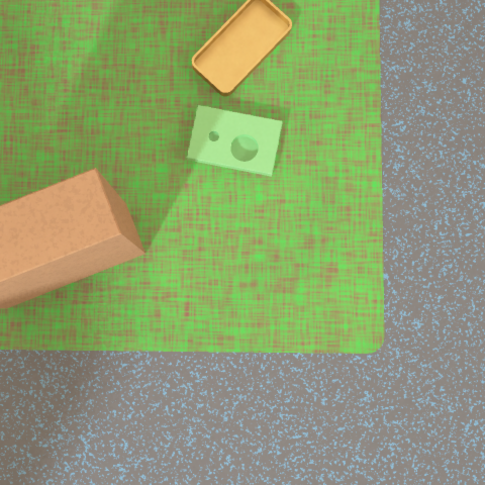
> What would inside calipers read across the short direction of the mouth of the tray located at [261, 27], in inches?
1.4 inches
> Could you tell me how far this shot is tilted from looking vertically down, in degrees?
6 degrees
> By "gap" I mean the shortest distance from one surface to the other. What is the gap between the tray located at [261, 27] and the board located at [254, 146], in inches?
0.5 inches
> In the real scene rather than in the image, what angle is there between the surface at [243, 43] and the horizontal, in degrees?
0 degrees
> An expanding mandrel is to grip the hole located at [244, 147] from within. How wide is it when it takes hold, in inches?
0.8 inches
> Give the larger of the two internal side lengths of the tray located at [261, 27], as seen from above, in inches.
2.8 inches
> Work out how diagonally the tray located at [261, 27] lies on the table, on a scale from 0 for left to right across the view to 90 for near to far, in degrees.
47 degrees
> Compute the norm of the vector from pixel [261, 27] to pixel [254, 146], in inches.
3.6 inches
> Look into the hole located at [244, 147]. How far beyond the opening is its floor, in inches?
0.3 inches
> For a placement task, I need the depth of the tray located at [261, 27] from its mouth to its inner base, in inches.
0.3 inches
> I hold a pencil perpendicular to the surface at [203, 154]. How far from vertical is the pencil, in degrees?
1 degree
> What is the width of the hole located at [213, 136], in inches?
0.3 inches
